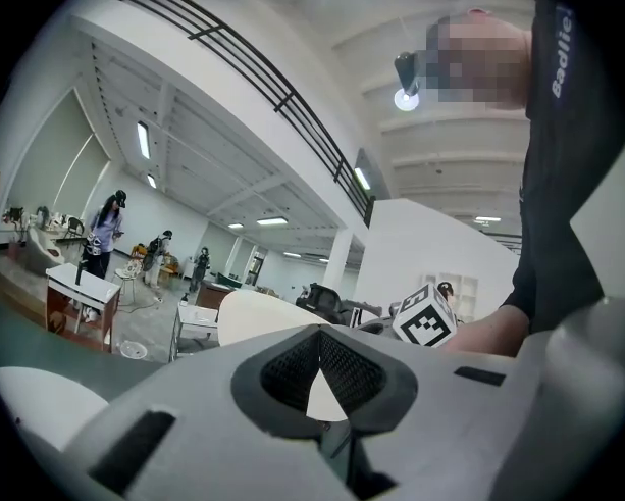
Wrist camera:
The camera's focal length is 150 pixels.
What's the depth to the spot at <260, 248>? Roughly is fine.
5.9 metres
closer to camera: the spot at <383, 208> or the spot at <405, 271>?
the spot at <405, 271>
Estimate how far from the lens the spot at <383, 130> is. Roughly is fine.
3.6 metres
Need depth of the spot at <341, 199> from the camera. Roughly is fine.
2.6 metres
